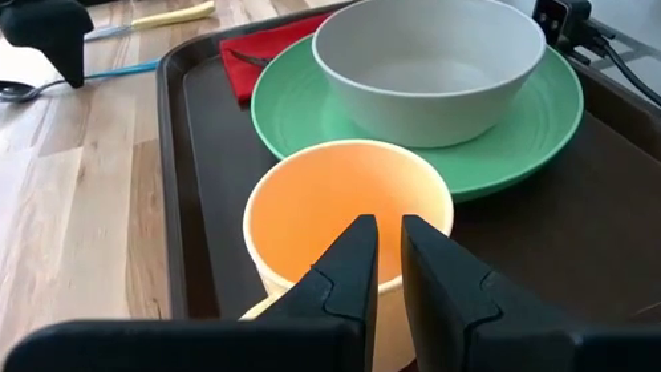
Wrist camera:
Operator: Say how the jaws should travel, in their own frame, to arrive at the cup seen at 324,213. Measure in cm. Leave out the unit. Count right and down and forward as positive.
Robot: -2.6, 4.5, 10.5
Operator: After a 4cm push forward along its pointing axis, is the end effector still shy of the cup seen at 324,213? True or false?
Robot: True.
